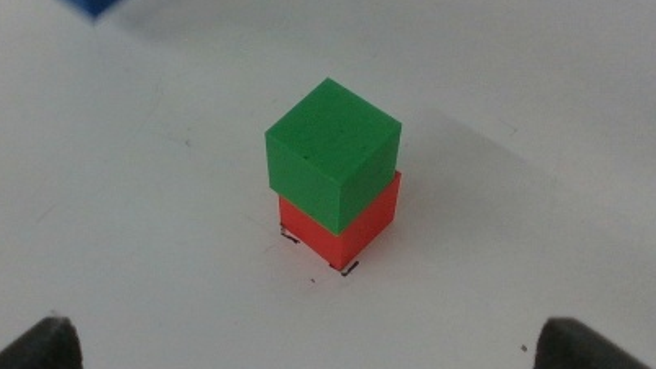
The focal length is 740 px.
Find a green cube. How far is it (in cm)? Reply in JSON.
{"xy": [333, 141], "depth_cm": 37.7}
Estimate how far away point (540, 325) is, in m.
0.420
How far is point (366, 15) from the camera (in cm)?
55.9
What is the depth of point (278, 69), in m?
0.532
